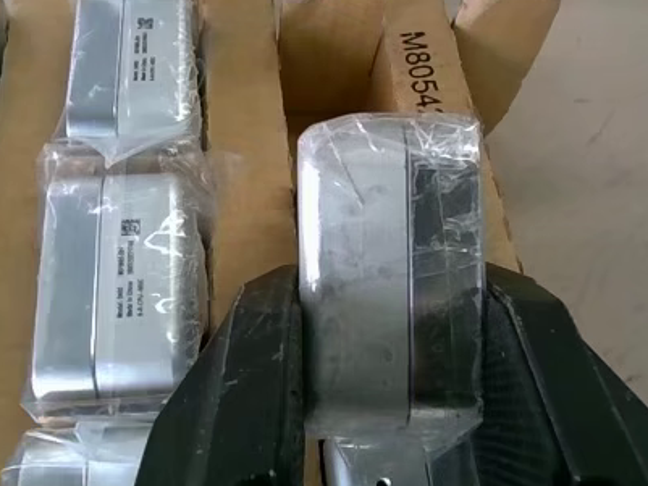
point x=336, y=249 z-depth	81 millimetres
point x=493, y=388 z-depth	77 millimetres
point x=359, y=121 z-depth	85 millimetres
